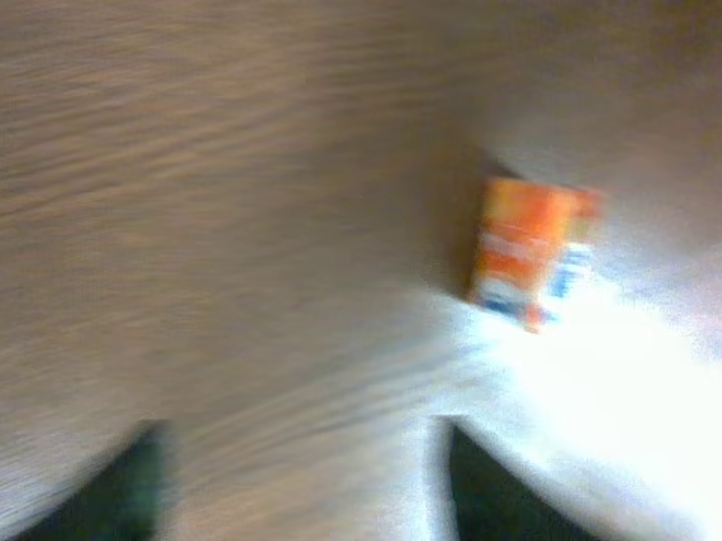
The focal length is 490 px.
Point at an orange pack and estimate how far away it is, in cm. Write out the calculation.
Pixel: (540, 217)
Endpoints: (523, 324), (545, 186)
Span in pixels = sqrt((545 - 523)^2 + (324 - 186)^2) = 140 px
Actual span: about 7.1 cm
Depth = focal length * actual span / span in pixels = 490 * 7.1 / 140 = 24.9 cm
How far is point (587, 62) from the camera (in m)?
0.27
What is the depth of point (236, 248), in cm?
24.5
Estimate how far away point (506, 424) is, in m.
0.32
